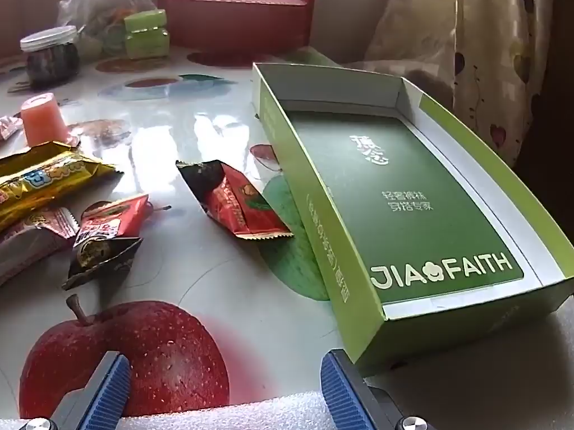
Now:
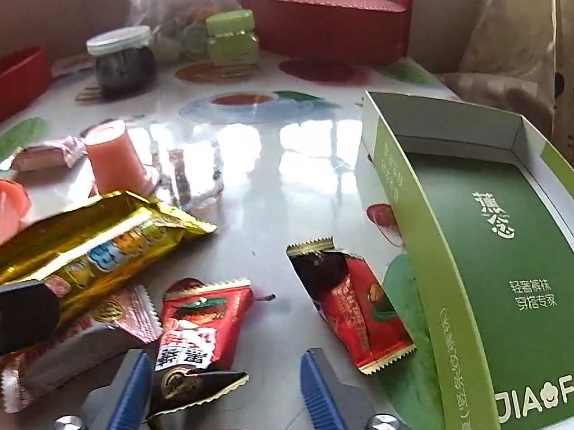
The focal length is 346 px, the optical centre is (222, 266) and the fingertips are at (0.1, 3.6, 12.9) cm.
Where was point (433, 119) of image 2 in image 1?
[315, 83]
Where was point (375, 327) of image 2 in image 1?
[250, 211]
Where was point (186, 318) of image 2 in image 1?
[98, 220]
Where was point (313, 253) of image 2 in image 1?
[197, 164]
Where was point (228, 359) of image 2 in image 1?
[129, 233]
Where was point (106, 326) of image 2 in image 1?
[35, 227]
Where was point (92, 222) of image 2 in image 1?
[25, 163]
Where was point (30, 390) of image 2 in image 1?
out of view
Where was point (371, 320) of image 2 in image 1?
[246, 206]
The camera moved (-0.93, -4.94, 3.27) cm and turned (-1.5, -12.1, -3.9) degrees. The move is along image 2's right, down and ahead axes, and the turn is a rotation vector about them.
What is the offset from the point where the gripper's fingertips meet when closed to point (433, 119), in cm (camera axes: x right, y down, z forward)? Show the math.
In image 1: (315, 83)
Lens distortion: large, but it has little effect on this depth
Corrected for the turn = (315, 83) rotated by (1.5, 12.1, 3.9) degrees = (416, 64)
Shift in y = 64 - 119 = -55 px
Pixels from centre = 64 - 266 = -202 px
Depth = (focal length × move down - pixels from centre × move ahead) / shift = (346 × (-4.94) - (-202) × 3.27) / (-55) = (-1709.24 - (-660.54)) / (-55) = -1048.7 / (-55) = 19.1 cm
Right of the camera ≈ 14.6 cm
Down from the camera ≈ -10.2 cm
From the fingertips = (right, down, depth) - fingertips = (14.6, -10.2, 19.1) - (0.1, 3.6, 12.9) = (14.5, -13.8, 6.2) cm
Between the fingers? no
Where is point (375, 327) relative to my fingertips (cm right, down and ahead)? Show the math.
In image 1: (250, 211)
Lens distortion: large, but it has little effect on this depth
Corrected for the turn = (250, 211) rotated by (1.5, 12.1, 3.9) degrees = (330, 204)
Shift in y = 204 - 327 = -123 px
Pixels from centre = 204 - 266 = -62 px
Depth = (focal length × move down - pixels from centre × move ahead) / shift = (346 × (-4.94) - (-62) × 3.27) / (-123) = (-1709.24 - (-202.74)) / (-123) = -1506.5 / (-123) = 12.2 cm
Right of the camera ≈ 5.9 cm
Down from the camera ≈ 2.3 cm
From the fingertips = (right, down, depth) - fingertips = (5.9, 2.3, 12.2) - (0.1, 3.6, 12.9) = (5.8, -1.3, -0.7) cm
Between the fingers? no
